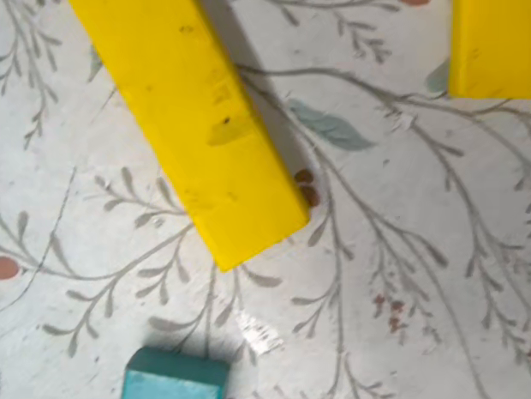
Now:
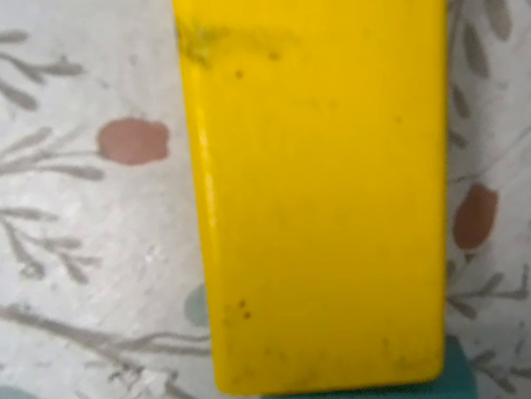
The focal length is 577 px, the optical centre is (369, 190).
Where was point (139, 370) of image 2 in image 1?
[399, 113]
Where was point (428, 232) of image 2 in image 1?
out of view
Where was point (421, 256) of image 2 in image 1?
out of view
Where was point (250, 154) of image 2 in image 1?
out of view
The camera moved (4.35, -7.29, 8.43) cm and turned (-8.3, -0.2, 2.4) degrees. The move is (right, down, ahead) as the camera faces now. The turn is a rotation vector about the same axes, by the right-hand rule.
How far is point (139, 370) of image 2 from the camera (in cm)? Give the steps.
Same point in image 1: (399, 113)
Lens distortion: small, but non-square pixels can throw off triangulation
Estimated depth ≈ 8.7 cm
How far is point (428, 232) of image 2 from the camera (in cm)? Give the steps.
Same point in image 1: out of view, so can't triangulate
Estimated depth ≈ 6.8 cm
